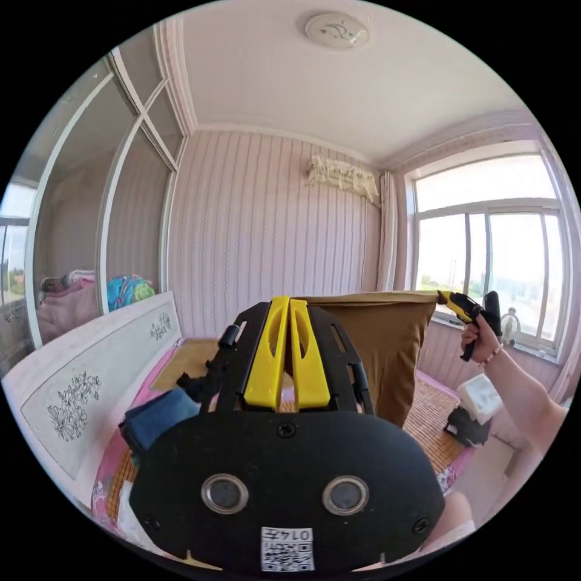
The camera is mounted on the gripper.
In this image, the depth of the surface at (387, 242) is roughly 2.2 m.
The actual distance between the surface at (385, 230) and the surface at (387, 242) is close to 0.2 m.
The surface at (379, 186) lies at roughly 2.3 m from the camera.
The picture puts the surface at (385, 230) at a depth of 2.2 m.
Looking through the camera, the surface at (416, 215) is about 2.1 m away.
By my estimate, the surface at (348, 249) is 2.2 m from the camera.
Looking at the surface at (207, 319) and the surface at (341, 243), the one further back is the surface at (341, 243).
